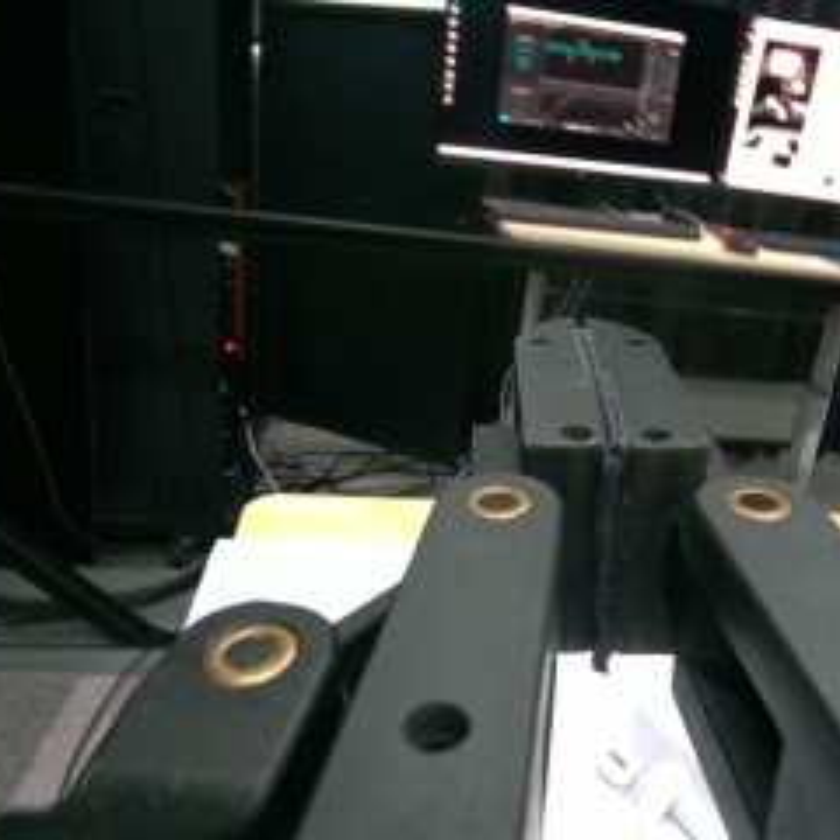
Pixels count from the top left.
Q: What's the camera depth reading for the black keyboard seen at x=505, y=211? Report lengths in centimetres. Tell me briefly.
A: Roughly 147.8 cm from the viewpoint.
